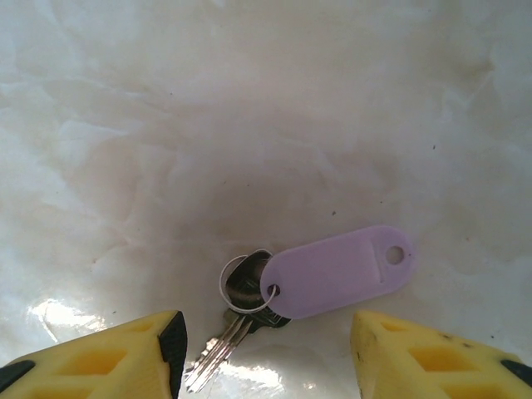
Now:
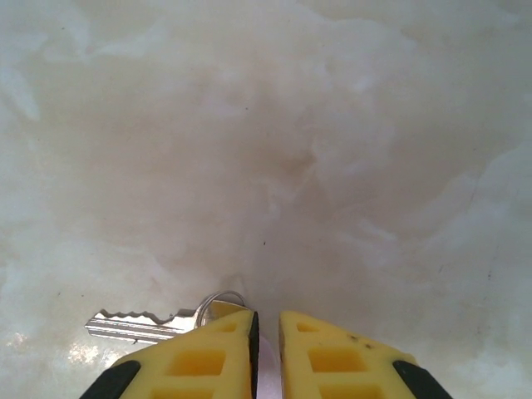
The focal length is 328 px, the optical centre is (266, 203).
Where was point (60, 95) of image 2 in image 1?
out of view
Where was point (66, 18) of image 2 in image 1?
out of view
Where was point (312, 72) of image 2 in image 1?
out of view
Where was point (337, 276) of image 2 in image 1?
[503, 186]
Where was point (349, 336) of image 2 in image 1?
on the gripper
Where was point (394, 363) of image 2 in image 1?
on the gripper
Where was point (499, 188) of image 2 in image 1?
out of view
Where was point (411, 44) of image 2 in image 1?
out of view
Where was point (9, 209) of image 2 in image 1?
[188, 93]
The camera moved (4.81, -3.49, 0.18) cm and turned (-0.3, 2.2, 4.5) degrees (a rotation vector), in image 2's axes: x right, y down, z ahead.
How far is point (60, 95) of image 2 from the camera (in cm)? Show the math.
Match in image 1: out of view, so can't triangulate
Estimated depth: about 9.9 cm
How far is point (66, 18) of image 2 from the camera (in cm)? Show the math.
Match in image 1: out of view, so can't triangulate
Estimated depth: about 9.8 cm
